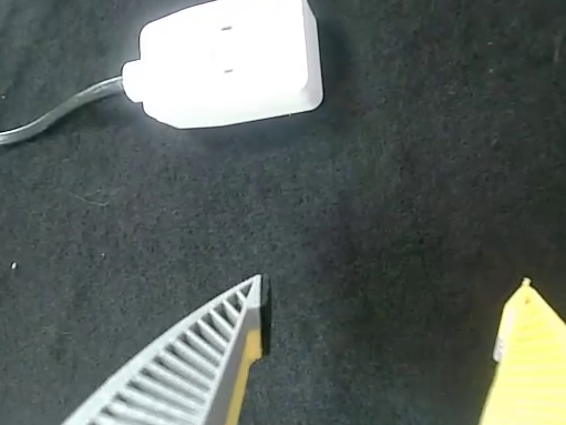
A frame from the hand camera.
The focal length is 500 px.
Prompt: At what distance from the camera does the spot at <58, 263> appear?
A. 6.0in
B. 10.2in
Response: A

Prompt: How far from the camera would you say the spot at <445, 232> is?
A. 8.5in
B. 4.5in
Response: B

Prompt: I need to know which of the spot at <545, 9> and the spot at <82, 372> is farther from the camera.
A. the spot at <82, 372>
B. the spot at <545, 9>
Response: A

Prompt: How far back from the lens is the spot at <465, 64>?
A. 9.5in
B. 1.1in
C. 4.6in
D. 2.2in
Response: C

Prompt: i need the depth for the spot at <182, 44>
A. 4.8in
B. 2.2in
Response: A

